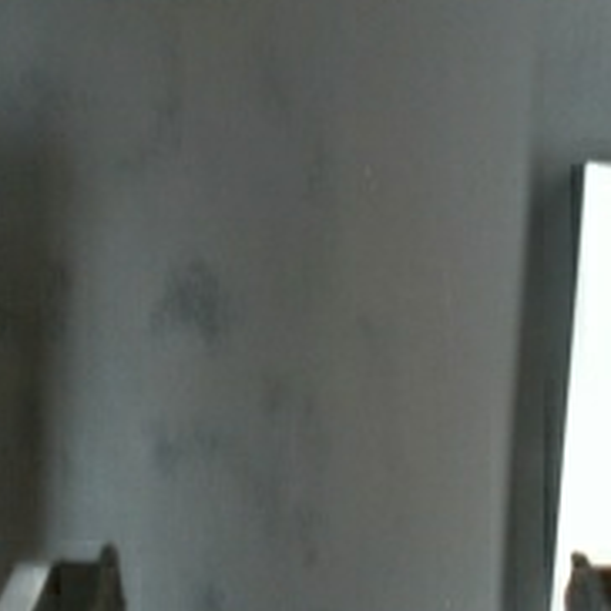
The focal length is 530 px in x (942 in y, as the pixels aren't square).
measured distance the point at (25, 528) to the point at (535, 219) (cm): 18
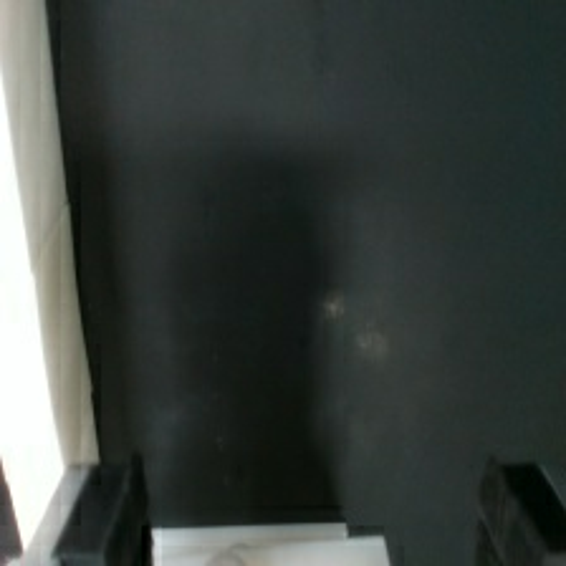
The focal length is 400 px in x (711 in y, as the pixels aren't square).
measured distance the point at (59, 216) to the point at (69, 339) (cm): 3
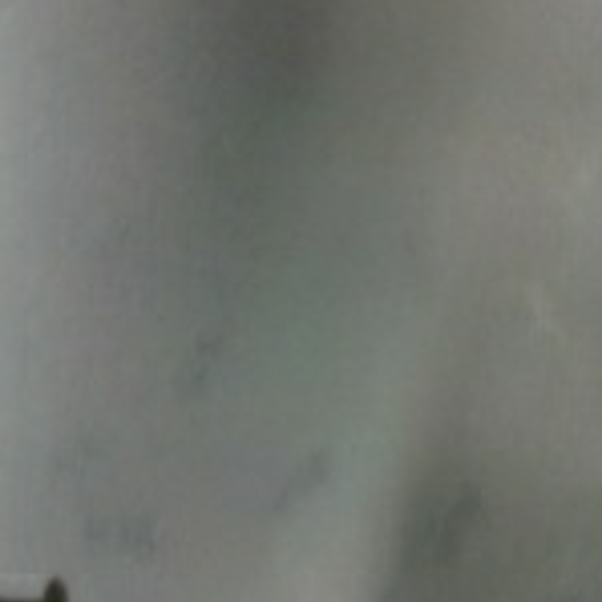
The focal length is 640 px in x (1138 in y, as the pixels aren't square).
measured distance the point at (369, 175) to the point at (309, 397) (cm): 3
